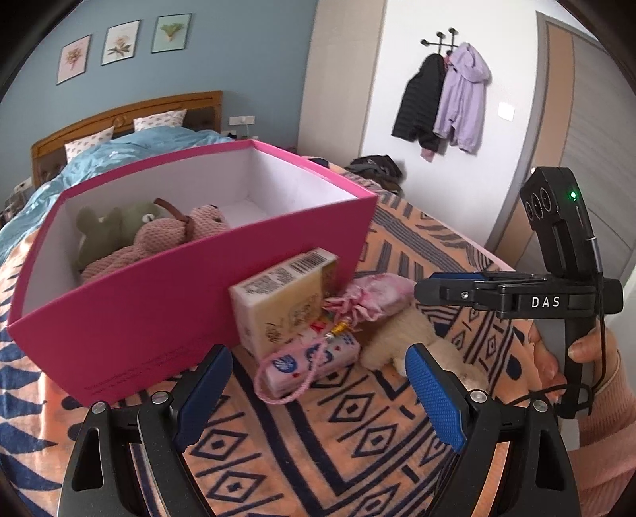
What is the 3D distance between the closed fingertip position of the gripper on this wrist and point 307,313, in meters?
0.033

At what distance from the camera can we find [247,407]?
5.79 inches

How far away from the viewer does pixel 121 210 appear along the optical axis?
202 millimetres

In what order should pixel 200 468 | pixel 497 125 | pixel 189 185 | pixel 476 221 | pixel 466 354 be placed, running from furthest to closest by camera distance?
pixel 476 221
pixel 497 125
pixel 189 185
pixel 466 354
pixel 200 468

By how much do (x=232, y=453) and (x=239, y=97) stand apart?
91.93 inches

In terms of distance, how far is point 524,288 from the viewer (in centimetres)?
10.5

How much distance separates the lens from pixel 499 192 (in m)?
1.021

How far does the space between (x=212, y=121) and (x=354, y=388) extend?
214.9 centimetres

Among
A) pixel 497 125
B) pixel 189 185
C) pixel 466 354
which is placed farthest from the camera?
pixel 497 125

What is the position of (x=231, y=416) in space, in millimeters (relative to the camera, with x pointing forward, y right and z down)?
(139, -60, 93)

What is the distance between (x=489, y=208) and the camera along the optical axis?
1.107m

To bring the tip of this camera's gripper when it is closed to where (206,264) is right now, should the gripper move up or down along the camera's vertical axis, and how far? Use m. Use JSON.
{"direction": "up", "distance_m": 0.042}

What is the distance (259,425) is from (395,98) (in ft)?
6.112

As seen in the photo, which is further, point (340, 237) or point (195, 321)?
point (340, 237)

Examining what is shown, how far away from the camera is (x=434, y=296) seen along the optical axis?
166mm

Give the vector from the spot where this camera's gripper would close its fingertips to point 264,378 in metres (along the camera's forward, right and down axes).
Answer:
(0.024, -0.038, 0.034)

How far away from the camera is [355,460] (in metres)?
0.125

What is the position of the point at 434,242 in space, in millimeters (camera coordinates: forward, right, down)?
(363, 186, -58)

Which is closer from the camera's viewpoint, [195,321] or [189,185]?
[195,321]

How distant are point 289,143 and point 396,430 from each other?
2.588m

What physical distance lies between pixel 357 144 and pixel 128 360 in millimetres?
1999

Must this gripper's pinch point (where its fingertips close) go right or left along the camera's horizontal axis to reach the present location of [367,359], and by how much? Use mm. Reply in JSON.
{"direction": "right", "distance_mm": 37}

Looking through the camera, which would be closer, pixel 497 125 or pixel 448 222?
pixel 497 125

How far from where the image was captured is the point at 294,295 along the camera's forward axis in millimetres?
141

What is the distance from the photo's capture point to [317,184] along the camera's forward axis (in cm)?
24.3

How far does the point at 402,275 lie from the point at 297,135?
8.053 ft

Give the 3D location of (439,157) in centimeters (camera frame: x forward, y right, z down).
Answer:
(124.4, 73.6, -74.5)
